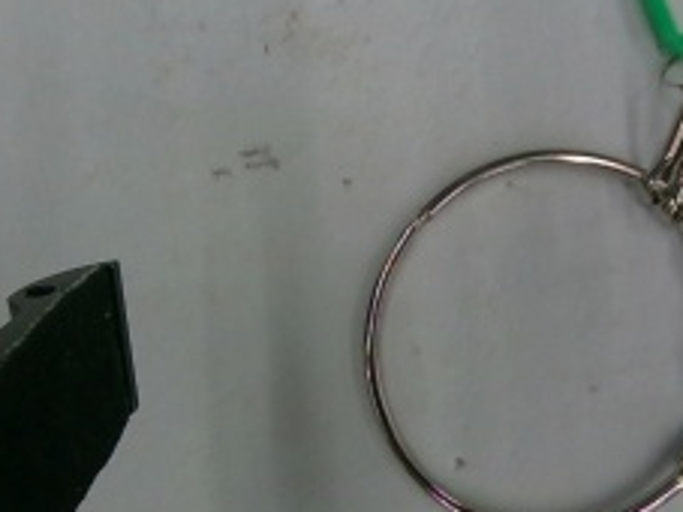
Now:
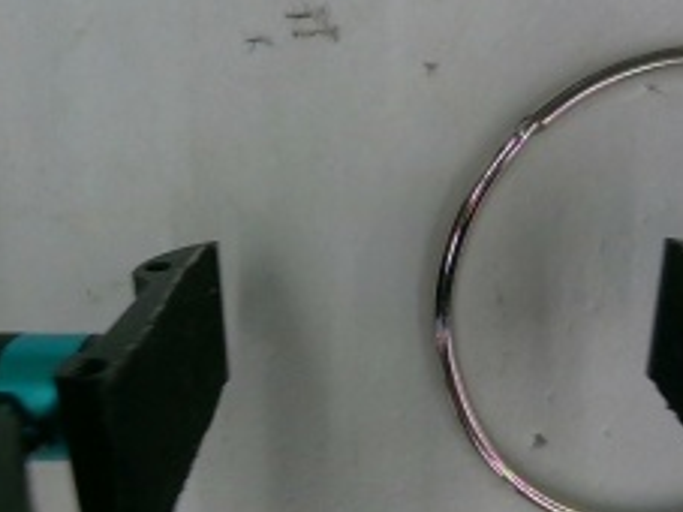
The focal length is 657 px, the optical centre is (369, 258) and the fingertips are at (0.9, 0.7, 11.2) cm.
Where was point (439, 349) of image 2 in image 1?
[370, 391]
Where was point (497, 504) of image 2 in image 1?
out of view
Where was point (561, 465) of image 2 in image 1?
[480, 482]
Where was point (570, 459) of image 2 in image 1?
[486, 477]
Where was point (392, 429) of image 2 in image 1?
[339, 463]
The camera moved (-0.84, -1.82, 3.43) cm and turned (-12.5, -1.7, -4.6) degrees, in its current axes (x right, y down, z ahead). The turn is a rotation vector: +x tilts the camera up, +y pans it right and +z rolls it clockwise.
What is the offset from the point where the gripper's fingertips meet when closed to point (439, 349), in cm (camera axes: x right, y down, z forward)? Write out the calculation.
Match in image 1: (370, 391)
Lens distortion: small
With the camera's turn undone = (370, 391) rotated by (12.5, 1.7, 4.6) degrees = (385, 246)
Shift in y = 246 - 349 = -103 px
Pixels from centre = 246 - 258 = -12 px
Depth = (focal length × move down - pixels from centre × move ahead) / shift = (657 × (-1.82) - (-12) × 3.43) / (-103) = (-1195.74 - (-41.16)) / (-103) = -1154.58 / (-103) = 11.2 cm
Right of the camera = (x - centre x) × depth / focal length = (439 - 369) × 11.2 / 657 = 1.2 cm
Down from the camera = (y - centre y) × depth / focal length = (349 - 258) × 11.2 / 657 = 1.6 cm
From the fingertips = (right, down, depth) - fingertips = (1.2, 1.6, 11.2) - (0.9, 0.7, 11.2) = (0.3, 0.9, 0.0) cm
Between the fingers? yes
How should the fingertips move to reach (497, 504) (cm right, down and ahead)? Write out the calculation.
Match in image 1: out of view, so can't triangulate
Depth ≈ 12.0 cm
Right of the camera = (x - centre x) × depth / focal length = (497 - 369) × 12.0 / 657 = 2.3 cm
Down from the camera = (y - centre y) × depth / focal length = (504 - 258) × 12.0 / 657 = 4.5 cm
From the fingertips = (right, down, depth) - fingertips = (2.3, 4.5, 12.0) - (0.9, 0.7, 11.2) = (1.4, 3.8, 0.8) cm
Between the fingers? no
